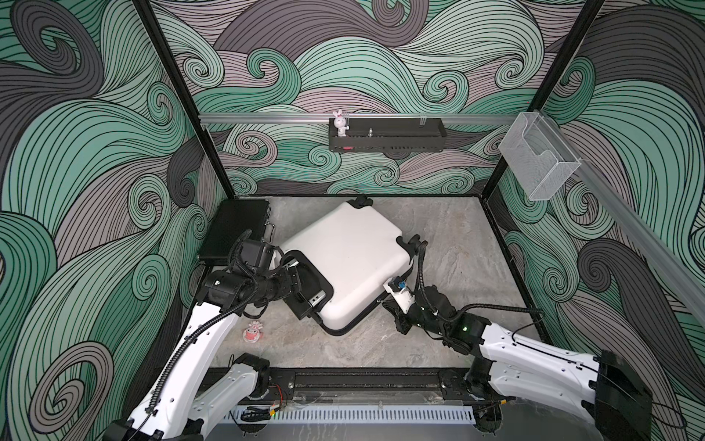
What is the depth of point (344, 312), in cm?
70.4
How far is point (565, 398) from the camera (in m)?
0.49
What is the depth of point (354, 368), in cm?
78.2
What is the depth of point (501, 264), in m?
1.01
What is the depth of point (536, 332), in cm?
85.8
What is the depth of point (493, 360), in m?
0.56
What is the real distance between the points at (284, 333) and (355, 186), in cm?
68.9
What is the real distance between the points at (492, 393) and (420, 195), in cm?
81.3
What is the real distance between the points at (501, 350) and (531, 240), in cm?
61.8
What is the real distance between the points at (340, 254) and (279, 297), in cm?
23.2
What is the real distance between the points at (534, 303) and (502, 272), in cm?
14.5
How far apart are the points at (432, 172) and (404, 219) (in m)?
0.25
